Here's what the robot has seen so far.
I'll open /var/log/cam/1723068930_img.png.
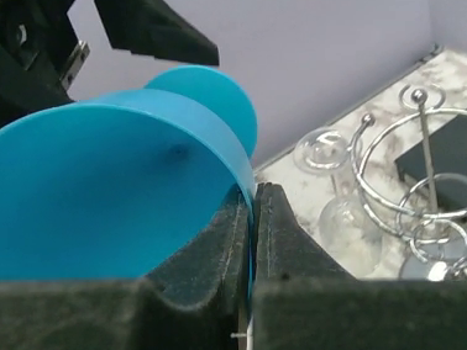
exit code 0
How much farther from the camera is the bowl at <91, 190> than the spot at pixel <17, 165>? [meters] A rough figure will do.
0.02 meters
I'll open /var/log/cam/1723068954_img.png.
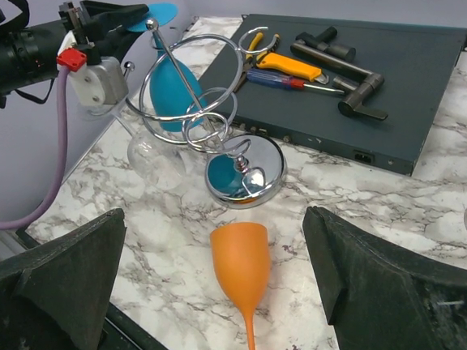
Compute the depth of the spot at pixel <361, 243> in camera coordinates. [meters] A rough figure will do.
0.10 meters
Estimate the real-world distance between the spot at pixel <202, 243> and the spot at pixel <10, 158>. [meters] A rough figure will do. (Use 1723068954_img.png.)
0.46 meters
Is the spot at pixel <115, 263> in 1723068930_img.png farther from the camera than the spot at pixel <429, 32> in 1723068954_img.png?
no
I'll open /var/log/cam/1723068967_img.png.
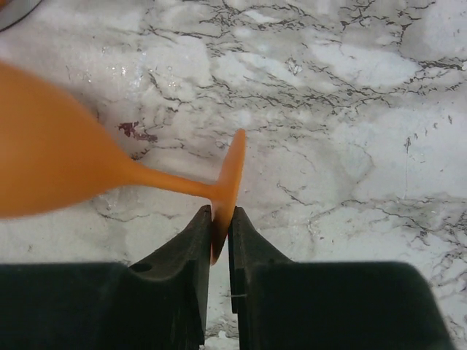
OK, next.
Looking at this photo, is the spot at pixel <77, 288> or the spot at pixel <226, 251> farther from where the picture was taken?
the spot at pixel <226, 251>
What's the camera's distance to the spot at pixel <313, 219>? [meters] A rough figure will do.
0.21 meters
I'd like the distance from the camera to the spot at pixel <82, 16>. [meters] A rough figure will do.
0.17 meters
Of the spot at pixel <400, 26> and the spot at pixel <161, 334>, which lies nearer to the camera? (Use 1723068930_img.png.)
the spot at pixel <161, 334>
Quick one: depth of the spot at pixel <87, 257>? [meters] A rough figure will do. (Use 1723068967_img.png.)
0.20 meters
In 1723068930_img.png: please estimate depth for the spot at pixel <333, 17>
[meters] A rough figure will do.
0.85 meters
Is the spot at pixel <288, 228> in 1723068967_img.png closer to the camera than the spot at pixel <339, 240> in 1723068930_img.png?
yes
